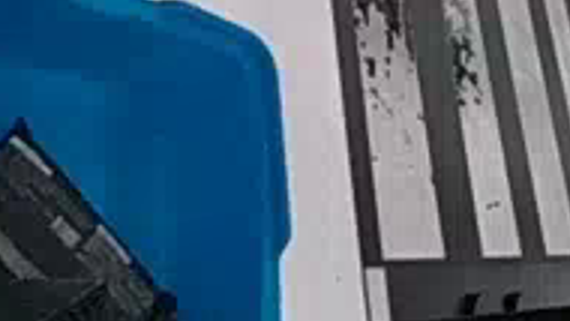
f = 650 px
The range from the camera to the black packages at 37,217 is 302 mm.
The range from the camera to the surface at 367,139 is 2045 mm.
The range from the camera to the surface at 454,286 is 2286 mm.
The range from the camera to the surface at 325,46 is 564 mm.
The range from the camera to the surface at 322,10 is 573 mm.
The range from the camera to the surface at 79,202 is 322 mm.
